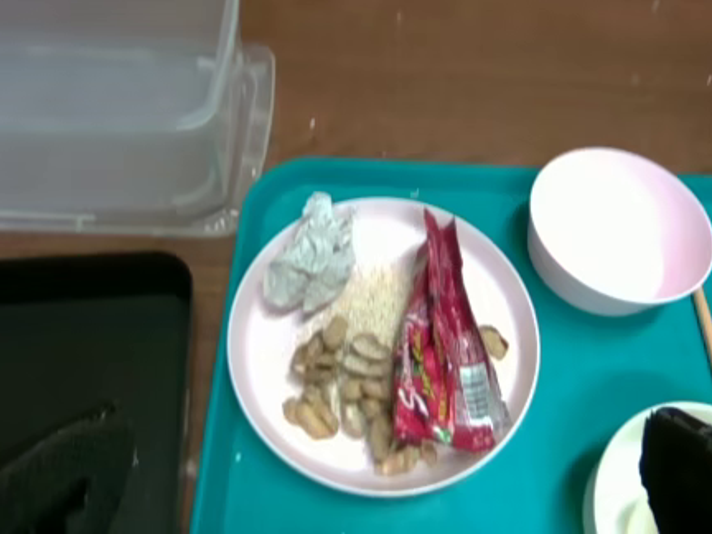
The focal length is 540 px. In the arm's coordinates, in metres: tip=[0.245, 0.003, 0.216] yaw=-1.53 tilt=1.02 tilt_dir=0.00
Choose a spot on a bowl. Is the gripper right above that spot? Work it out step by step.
Bowl: pixel (620, 231)
Going straight down, the gripper lands at: (350, 525)
Offset right in the picture ≈ 0.186 m
Offset up in the picture ≈ 0.193 m
Picture right, in the arm's axes = (cos(yaw), sin(yaw)) = (cos(-1.53), sin(-1.53)) = (0.041, -0.999)
Picture up, in the arm's axes = (-sin(yaw), cos(yaw)) = (0.999, 0.041)
Move = offset right * picture right + offset up * picture up = 0.186 * (0.041, -0.999) + 0.193 * (0.999, 0.041) = (0.200, -0.178) m
Target = tip + move = (0.245, 0.003) + (0.200, -0.178) = (0.445, -0.175) m
Distance to move = sqrt(0.200^2 + (-0.178)^2) = 0.268 m
Lined up (within 0.02 m)? 0.268 >= 0.02, so no
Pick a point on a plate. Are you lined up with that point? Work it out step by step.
Plate: pixel (264, 333)
Going straight down, the gripper lands at: (350, 525)
Offset right in the picture ≈ -0.058 m
Offset up in the picture ≈ 0.103 m
Picture right, in the arm's axes = (cos(yaw), sin(yaw)) = (cos(-1.53), sin(-1.53)) = (0.041, -0.999)
Picture up, in the arm's axes = (-sin(yaw), cos(yaw)) = (0.999, 0.041)
Move = offset right * picture right + offset up * picture up = -0.058 * (0.041, -0.999) + 0.103 * (0.999, 0.041) = (0.101, 0.062) m
Target = tip + move = (0.245, 0.003) + (0.101, 0.062) = (0.346, 0.065) m
Distance to move = sqrt(0.101^2 + 0.062^2) = 0.119 m
Lined up (within 0.02 m)? 0.119 >= 0.02, so no
